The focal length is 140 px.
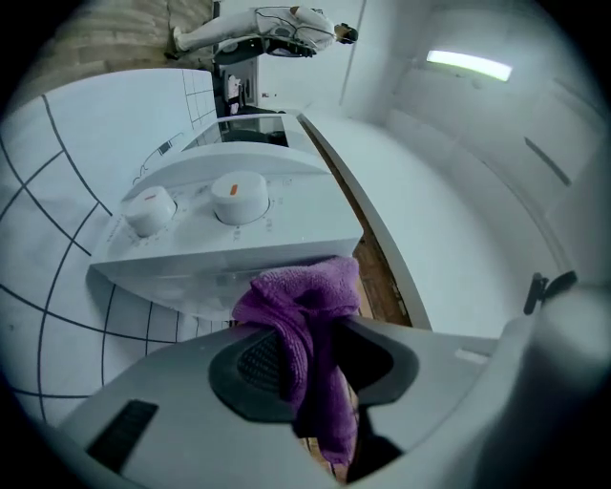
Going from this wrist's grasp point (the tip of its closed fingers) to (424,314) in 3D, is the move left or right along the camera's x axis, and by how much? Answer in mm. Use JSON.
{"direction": "right", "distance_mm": 424}

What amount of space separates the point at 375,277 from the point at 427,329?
30.5 centimetres

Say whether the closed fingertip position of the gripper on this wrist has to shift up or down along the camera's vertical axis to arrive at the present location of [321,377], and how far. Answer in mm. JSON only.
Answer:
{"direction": "down", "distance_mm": 40}

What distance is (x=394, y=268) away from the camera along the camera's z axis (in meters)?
0.574

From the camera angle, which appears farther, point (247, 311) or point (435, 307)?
point (435, 307)

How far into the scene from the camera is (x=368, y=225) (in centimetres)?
79.5

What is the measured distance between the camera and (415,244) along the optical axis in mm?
567

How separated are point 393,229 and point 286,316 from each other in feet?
2.209

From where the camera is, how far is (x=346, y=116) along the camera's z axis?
81.29 inches

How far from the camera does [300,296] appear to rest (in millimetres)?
83

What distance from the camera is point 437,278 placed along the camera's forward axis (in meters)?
0.482

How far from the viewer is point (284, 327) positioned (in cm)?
7.5

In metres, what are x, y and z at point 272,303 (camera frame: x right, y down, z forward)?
(-0.020, 0.034, 0.078)

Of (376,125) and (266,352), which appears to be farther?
(376,125)

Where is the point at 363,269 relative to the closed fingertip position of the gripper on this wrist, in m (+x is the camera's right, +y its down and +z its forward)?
(0.253, 0.068, 0.528)

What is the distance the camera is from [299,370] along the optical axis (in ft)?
0.237

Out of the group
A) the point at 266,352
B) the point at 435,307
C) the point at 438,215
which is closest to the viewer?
the point at 266,352

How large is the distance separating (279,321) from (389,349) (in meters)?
0.057

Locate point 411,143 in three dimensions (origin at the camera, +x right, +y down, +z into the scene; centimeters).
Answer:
(167.0, -159.3, 172.0)

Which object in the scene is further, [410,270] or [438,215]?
[438,215]

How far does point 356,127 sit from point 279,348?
98.13 inches

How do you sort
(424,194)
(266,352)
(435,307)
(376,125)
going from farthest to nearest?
1. (376,125)
2. (424,194)
3. (435,307)
4. (266,352)

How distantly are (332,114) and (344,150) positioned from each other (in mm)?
1753

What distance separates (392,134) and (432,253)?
2532 millimetres

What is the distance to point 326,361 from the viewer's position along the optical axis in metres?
0.080

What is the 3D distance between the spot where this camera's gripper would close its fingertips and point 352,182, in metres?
0.921

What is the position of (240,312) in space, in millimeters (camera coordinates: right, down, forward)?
(-41, 43, 79)
